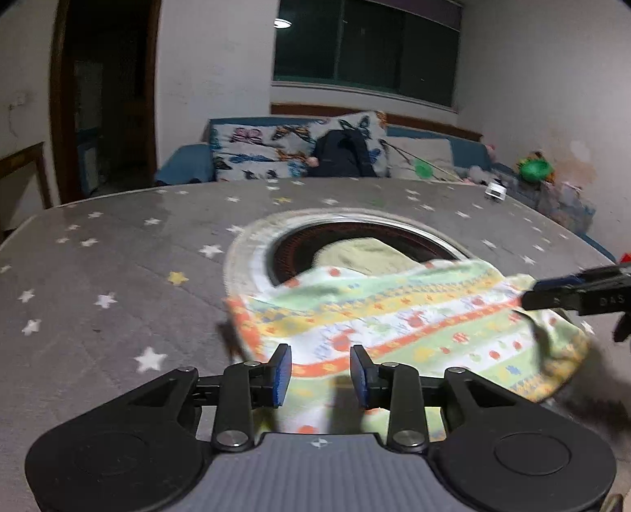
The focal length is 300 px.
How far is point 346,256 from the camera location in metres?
0.301

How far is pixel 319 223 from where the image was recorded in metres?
0.404

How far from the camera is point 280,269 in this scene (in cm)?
29.3

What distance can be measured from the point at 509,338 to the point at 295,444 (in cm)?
21.2

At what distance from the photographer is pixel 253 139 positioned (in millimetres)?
1675

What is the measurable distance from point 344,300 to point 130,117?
384.9 cm

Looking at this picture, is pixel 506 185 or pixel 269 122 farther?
pixel 506 185

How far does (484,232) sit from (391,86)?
8.827ft

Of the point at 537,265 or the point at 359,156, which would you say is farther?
the point at 359,156

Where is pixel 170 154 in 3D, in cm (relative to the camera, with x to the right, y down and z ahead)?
(-96.5, -69.2, 178.1)

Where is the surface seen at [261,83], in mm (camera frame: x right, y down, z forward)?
(-355, -1143, 1738)

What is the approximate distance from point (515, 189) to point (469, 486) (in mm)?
2536

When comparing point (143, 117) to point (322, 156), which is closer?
point (322, 156)

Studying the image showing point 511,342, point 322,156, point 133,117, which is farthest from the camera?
point 133,117

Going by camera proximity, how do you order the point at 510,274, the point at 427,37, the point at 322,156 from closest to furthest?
the point at 510,274 → the point at 322,156 → the point at 427,37

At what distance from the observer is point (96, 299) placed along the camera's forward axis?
0.747 ft

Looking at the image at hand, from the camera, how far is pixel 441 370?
0.543 ft

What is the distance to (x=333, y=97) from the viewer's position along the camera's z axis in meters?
2.274

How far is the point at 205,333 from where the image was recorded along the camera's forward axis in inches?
8.24

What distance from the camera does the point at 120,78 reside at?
105.12 inches

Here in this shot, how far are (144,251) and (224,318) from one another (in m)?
0.162

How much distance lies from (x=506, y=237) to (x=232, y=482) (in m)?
0.517

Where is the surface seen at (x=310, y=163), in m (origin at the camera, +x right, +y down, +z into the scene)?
(-0.029, -0.497, 1.573)
